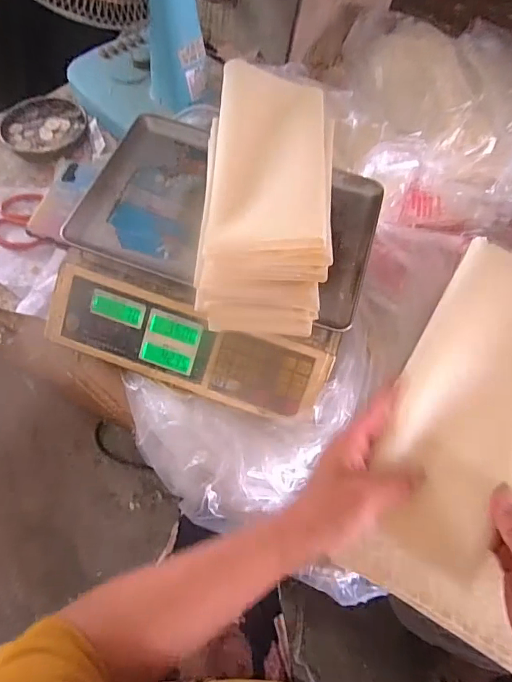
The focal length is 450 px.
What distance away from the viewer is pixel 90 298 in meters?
0.52

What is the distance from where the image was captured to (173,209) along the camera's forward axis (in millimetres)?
541

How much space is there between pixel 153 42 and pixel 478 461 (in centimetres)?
68.1

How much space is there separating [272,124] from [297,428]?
324 millimetres

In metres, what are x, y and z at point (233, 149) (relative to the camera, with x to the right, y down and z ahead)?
(-0.022, -0.183, 0.429)

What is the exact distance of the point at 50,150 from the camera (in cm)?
70.6

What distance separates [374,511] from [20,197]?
0.65 metres

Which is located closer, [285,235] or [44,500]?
[285,235]

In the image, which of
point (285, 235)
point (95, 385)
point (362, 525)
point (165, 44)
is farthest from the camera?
point (165, 44)

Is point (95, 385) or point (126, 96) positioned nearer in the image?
point (95, 385)

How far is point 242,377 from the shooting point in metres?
0.52

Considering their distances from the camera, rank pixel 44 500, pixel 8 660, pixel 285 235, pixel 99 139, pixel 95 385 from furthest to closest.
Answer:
1. pixel 44 500
2. pixel 99 139
3. pixel 95 385
4. pixel 285 235
5. pixel 8 660

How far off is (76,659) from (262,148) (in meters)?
0.43

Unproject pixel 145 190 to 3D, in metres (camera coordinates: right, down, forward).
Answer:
(-0.134, -0.184, 0.549)

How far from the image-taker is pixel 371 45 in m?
0.73

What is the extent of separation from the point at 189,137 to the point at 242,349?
0.29 metres

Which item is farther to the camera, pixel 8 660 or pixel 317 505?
pixel 317 505

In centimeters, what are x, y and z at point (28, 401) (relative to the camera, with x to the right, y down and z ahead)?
(-51.2, 13.5, 100.9)

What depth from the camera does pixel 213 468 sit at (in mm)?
465

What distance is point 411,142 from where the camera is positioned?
62.0 centimetres

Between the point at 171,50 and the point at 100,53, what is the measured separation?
0.691 feet

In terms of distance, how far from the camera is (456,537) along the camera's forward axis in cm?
34.8

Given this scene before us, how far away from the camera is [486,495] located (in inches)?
13.54
